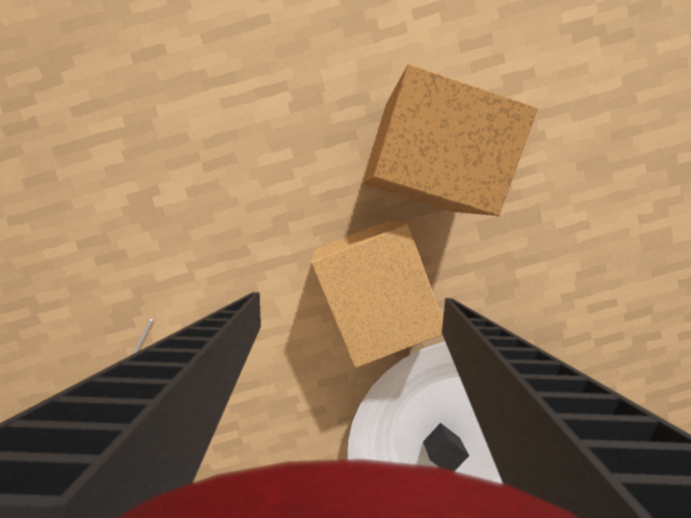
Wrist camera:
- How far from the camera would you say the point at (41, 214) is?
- About 0.314 m
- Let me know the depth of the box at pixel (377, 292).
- About 0.262 m
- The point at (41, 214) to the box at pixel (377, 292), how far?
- About 0.293 m
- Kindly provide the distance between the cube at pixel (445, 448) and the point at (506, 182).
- About 0.238 m
